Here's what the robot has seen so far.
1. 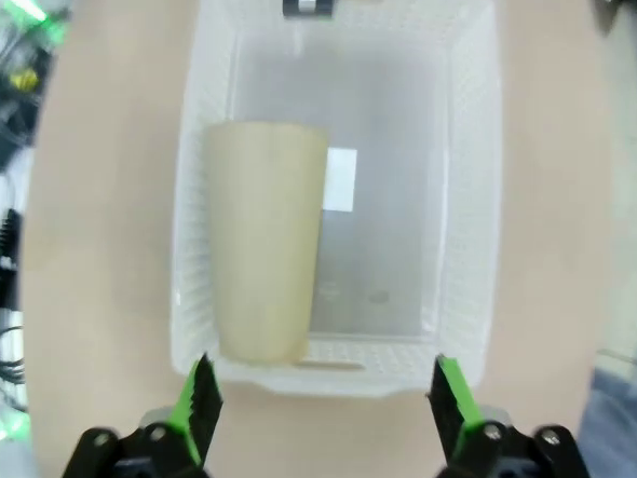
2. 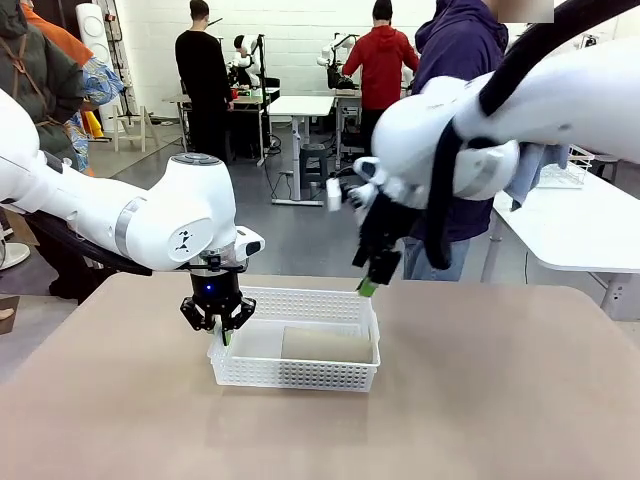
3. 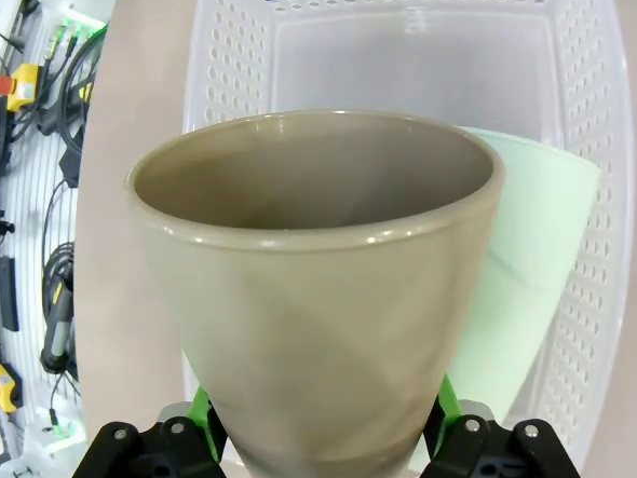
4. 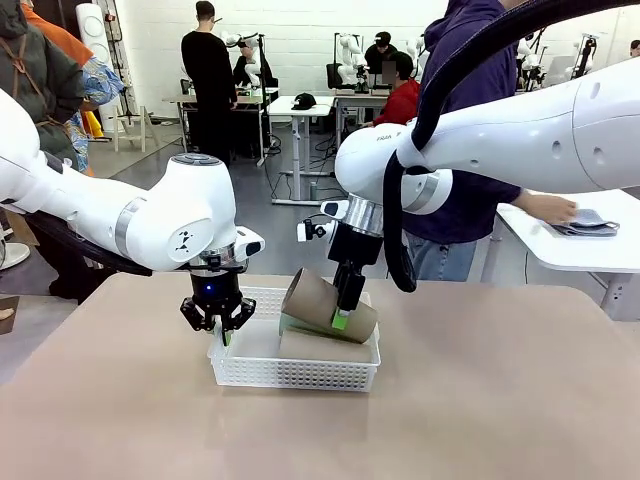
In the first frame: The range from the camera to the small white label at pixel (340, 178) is 317 millimeters.
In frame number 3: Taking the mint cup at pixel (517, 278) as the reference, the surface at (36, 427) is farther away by 379 millimeters.
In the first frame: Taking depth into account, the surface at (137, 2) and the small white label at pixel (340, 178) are 280 millimeters apart.
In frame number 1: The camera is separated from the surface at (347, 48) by 319 millimeters.
